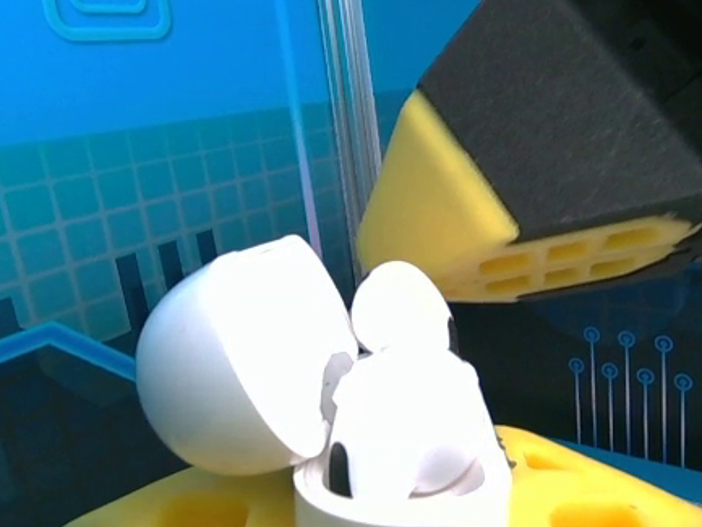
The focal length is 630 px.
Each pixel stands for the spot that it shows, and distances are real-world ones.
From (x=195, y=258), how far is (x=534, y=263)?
1.755ft

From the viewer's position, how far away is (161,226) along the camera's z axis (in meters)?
0.590

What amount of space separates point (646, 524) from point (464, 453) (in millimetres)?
24

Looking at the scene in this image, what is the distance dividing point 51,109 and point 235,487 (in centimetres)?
50.1

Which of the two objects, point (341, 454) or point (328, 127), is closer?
point (341, 454)

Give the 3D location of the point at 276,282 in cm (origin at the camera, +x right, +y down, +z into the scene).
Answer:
(-0.9, 0.2, 7.8)

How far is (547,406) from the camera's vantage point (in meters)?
0.724

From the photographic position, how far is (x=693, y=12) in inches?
4.25

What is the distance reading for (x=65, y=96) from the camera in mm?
515

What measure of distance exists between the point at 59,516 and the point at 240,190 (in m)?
0.331

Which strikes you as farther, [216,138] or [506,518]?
[216,138]

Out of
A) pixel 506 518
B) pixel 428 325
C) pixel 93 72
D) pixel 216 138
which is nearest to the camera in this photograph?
pixel 506 518

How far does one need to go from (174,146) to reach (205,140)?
35mm

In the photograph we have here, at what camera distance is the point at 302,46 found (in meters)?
0.709

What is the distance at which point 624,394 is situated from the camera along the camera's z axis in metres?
0.659

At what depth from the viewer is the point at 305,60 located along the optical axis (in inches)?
28.13

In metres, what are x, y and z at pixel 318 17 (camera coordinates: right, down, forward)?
(-0.037, -0.286, 0.723)

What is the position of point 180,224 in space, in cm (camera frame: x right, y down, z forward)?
(-16.0, -3.7, 60.5)

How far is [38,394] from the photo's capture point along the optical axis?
51.6 centimetres

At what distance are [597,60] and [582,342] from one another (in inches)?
24.25

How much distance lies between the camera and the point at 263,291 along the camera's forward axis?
0.251 ft

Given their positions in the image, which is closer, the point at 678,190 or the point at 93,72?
the point at 678,190

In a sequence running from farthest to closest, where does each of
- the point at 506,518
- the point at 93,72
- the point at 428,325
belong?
the point at 93,72
the point at 428,325
the point at 506,518
